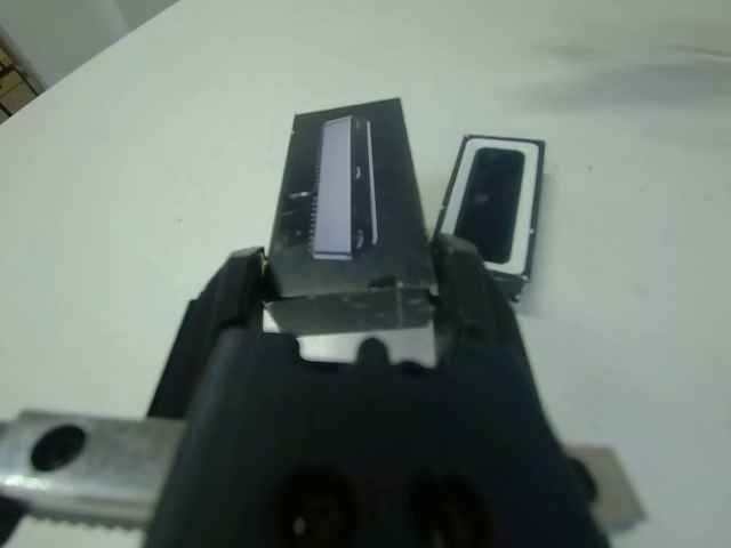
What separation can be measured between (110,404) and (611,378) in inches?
9.89

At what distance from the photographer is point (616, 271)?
0.598 ft

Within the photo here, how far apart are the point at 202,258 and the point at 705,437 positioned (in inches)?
10.96

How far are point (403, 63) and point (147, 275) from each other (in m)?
0.307

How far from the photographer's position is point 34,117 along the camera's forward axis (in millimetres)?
393

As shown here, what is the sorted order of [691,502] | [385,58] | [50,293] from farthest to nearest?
[385,58] > [50,293] > [691,502]

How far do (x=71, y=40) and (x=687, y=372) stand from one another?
2601 mm

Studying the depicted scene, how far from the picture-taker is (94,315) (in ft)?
0.704

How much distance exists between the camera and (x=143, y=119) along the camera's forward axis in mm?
347

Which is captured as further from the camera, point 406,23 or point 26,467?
point 406,23

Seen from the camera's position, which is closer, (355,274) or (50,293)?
(355,274)

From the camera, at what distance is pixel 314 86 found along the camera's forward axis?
1.104ft

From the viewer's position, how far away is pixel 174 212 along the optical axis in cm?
25.9

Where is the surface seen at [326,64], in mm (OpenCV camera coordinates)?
(-24, -226, 358)

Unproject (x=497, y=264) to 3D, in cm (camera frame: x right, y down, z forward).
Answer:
(7.4, -0.6, 16.7)

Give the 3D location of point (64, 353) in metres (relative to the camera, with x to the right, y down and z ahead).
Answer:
(-0.172, 0.047, 0.202)

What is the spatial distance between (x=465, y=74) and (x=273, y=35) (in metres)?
0.257

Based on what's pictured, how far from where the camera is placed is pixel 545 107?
0.879 ft

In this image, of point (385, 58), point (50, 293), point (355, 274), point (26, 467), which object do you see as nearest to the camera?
point (26, 467)

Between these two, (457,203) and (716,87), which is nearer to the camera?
(457,203)

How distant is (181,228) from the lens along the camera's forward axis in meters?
0.248

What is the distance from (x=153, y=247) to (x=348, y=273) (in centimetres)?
20.0

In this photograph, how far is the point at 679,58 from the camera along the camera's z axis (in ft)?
0.941
